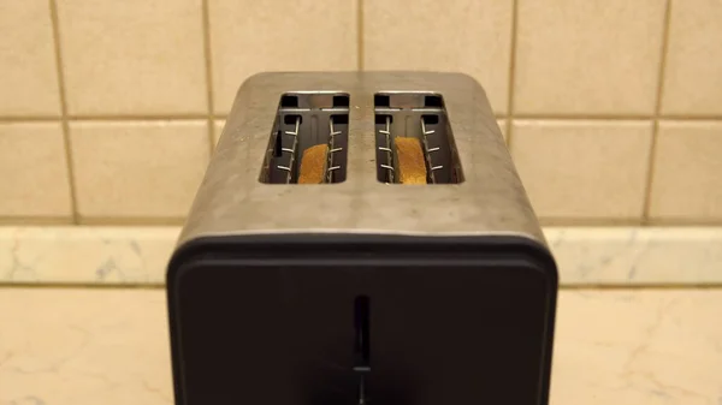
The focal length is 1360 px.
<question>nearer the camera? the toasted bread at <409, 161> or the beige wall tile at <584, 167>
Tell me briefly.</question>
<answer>The toasted bread, by the look of it.</answer>
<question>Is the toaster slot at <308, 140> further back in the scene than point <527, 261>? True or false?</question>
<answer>true</answer>
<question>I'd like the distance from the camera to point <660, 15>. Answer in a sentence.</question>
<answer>It's roughly 95.1 cm from the lens.</answer>
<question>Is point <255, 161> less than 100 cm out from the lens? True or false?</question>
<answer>true</answer>
